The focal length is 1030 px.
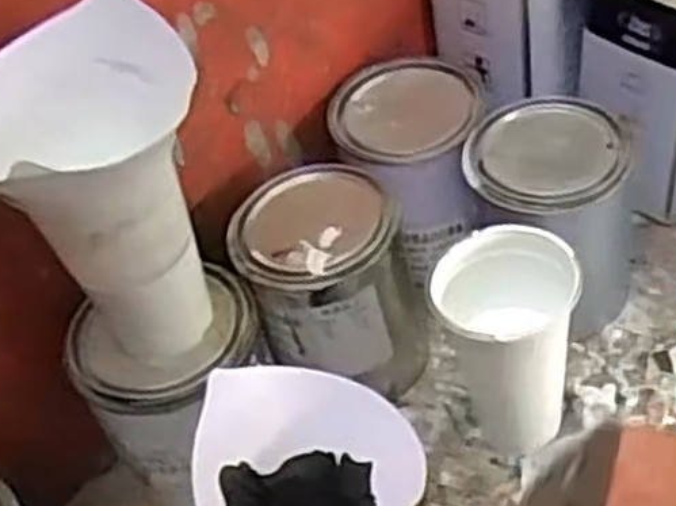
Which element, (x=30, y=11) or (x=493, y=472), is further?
(x=493, y=472)

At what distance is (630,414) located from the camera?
2.117 ft

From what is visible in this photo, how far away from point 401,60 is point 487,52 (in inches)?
2.56

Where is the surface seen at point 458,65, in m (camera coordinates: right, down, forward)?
(0.089, -0.137, 0.754)

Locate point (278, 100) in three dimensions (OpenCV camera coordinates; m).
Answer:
(-0.038, -0.100, 0.689)

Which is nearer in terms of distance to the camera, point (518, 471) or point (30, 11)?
point (30, 11)

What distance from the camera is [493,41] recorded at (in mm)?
733

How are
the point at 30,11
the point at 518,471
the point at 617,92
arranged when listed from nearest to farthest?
1. the point at 30,11
2. the point at 518,471
3. the point at 617,92

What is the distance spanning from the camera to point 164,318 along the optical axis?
1.812ft

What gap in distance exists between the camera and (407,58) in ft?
2.384

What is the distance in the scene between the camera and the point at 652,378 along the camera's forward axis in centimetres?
65.9

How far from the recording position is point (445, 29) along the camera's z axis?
748mm

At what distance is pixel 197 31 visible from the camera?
0.616 metres

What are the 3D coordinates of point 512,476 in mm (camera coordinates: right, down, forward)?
(109, 140, 627)

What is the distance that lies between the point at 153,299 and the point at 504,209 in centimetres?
21.6

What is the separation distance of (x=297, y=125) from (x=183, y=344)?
20.3cm

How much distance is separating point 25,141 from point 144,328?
120 mm

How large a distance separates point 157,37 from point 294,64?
0.200 metres

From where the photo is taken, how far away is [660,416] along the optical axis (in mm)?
640

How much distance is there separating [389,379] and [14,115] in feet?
0.997

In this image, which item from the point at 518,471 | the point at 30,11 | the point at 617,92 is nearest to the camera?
the point at 30,11

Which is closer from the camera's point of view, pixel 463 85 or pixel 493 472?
pixel 493 472

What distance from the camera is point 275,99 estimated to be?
685mm
